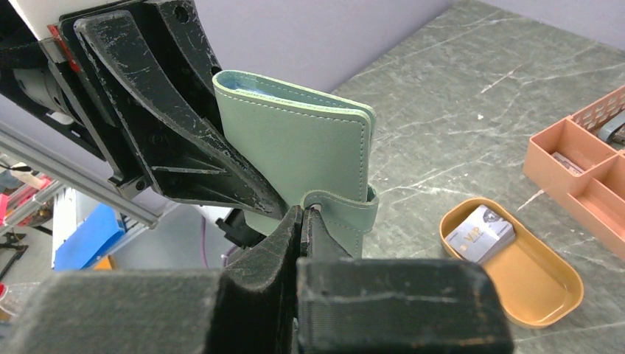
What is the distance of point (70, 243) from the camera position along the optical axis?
871 millimetres

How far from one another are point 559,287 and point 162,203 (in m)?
0.826

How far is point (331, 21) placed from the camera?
0.729 m

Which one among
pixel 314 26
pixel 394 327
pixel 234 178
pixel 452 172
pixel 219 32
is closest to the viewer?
pixel 394 327

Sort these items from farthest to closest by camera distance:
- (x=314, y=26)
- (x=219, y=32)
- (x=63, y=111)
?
(x=314, y=26), (x=219, y=32), (x=63, y=111)

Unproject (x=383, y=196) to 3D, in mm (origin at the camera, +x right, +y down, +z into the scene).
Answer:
(125, 40, 613)

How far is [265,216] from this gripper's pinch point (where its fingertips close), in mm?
36

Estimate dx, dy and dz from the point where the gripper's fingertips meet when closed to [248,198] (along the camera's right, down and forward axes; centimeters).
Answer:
(-3.2, -0.6, 2.4)

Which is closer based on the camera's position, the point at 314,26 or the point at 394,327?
the point at 394,327

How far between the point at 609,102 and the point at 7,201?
1658 millimetres

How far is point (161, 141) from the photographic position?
172mm

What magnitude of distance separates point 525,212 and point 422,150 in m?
0.209

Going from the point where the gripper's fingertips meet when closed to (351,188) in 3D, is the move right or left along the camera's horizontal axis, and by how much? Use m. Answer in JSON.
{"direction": "right", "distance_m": 0.020}

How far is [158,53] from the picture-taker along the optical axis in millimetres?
156

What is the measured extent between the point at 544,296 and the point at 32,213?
1511 millimetres

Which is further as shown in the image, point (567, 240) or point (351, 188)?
point (567, 240)

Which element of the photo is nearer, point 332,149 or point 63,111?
point 332,149

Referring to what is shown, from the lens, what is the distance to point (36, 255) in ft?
7.079

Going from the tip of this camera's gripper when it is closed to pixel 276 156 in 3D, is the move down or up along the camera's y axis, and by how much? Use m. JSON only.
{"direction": "up", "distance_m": 0.027}

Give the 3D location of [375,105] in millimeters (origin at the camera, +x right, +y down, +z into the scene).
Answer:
(134, -163, 747)

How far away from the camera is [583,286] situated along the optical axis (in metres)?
0.393

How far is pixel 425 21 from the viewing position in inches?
33.76

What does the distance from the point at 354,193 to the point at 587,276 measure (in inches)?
18.72

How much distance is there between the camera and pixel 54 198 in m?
1.071

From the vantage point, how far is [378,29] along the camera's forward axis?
0.801m

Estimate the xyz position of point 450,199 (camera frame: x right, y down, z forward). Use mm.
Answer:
(233, 42, 561)

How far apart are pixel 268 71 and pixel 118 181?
605 millimetres
